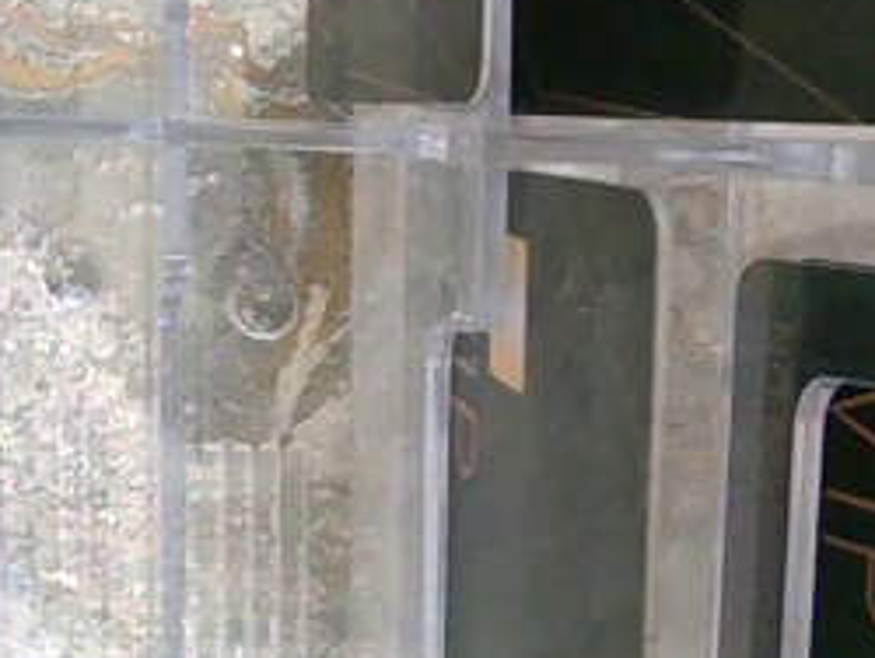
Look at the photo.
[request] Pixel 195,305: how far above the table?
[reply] Approximately 0.0 cm.
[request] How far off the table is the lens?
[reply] Approximately 17.0 cm.
